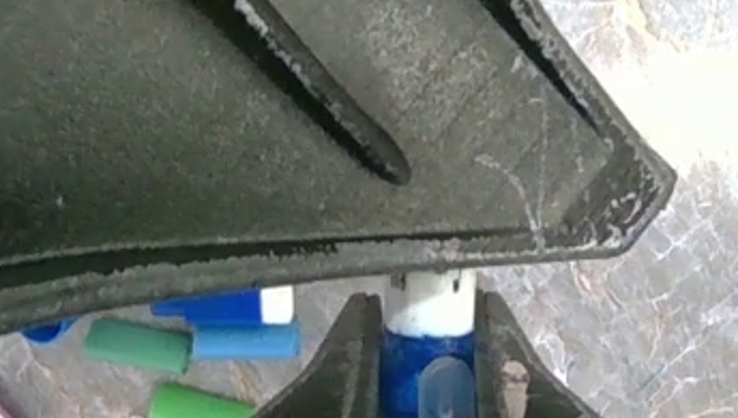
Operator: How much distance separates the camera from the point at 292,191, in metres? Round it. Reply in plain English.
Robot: Measured from the camera, the point at 292,191 is 0.09 metres away.
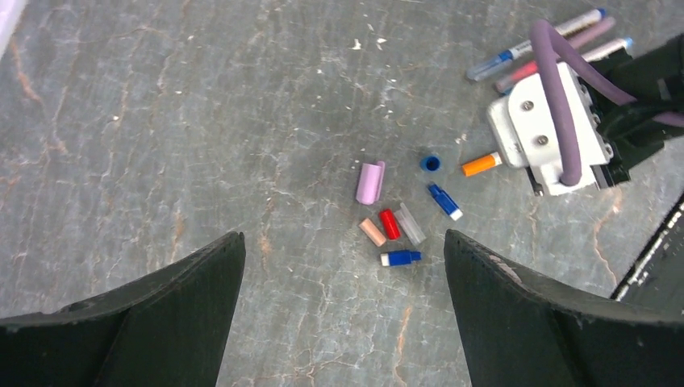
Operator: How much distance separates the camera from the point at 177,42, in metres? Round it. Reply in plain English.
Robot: Measured from the camera, the point at 177,42 is 0.37 metres away.
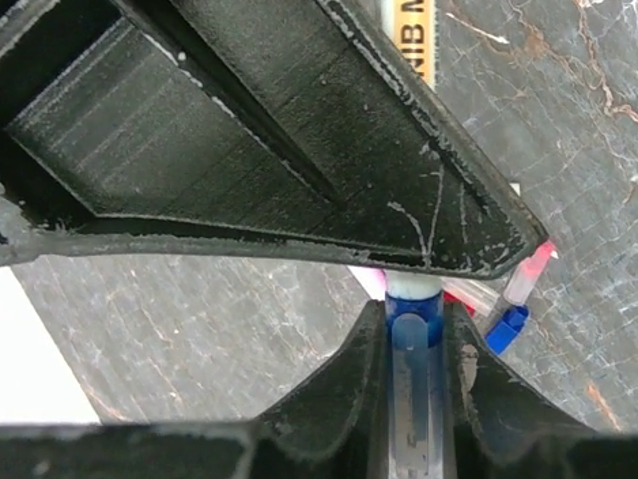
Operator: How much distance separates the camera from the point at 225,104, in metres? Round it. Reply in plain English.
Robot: Measured from the camera, the point at 225,104 is 0.09 metres away.
